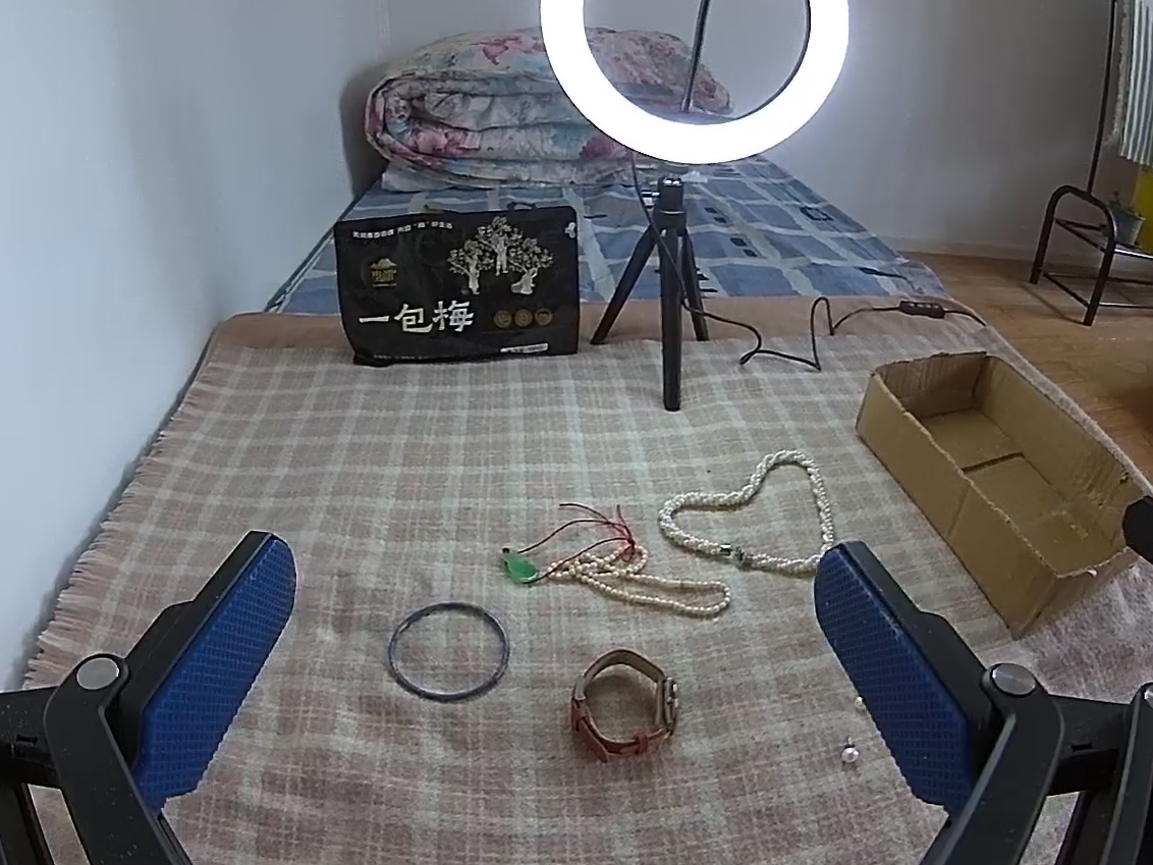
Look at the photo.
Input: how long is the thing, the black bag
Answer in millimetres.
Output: ~235 mm
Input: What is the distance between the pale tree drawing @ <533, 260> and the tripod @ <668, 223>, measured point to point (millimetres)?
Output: ~135 mm
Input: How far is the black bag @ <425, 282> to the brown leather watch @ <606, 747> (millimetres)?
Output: ~447 mm
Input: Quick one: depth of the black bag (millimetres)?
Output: ~598 mm
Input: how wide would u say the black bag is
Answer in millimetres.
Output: ~144 mm
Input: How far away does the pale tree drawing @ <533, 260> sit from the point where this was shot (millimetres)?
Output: ~602 mm
